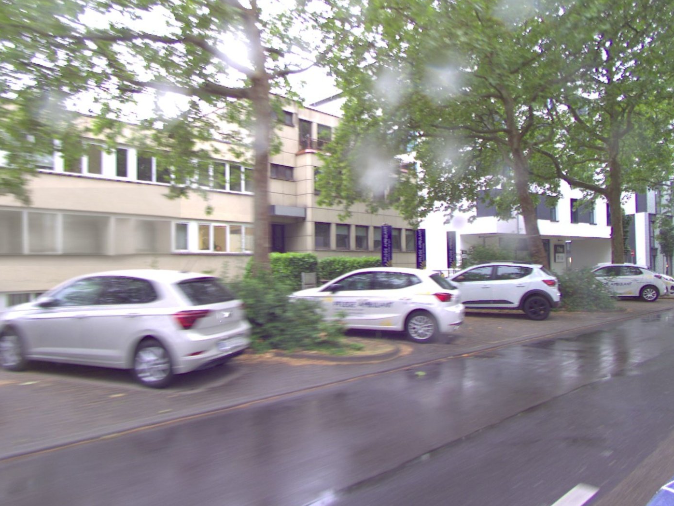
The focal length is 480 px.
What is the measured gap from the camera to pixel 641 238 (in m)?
53.2

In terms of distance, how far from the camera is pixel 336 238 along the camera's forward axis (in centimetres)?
2772

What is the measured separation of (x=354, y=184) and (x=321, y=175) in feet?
4.29

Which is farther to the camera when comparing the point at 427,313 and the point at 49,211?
the point at 49,211

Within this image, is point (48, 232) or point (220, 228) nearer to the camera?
point (48, 232)

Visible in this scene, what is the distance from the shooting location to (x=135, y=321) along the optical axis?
234 inches

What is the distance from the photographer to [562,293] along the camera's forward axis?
13.6 meters

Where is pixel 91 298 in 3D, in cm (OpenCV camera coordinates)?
(-339, 60, 634)

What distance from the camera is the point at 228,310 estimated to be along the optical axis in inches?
250

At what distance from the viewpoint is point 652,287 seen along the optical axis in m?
19.9

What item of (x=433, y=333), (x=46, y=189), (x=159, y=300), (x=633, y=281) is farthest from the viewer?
(x=633, y=281)

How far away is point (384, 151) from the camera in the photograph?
54.5 ft

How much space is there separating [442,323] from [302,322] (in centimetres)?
278

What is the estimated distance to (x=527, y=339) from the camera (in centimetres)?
1036

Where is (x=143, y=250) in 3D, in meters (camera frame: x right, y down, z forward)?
(-7.99, -0.10, 19.09)

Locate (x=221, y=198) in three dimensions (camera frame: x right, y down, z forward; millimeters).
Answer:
(-5372, -2412, 21827)

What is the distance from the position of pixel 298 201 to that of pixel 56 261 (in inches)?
483

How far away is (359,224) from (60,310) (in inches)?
874

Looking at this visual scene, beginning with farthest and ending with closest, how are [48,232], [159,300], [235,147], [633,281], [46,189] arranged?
[633,281] → [48,232] → [46,189] → [235,147] → [159,300]

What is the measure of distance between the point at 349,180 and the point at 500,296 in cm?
595

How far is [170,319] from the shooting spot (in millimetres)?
5833

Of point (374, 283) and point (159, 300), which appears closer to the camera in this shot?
point (159, 300)

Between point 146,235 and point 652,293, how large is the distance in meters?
20.3
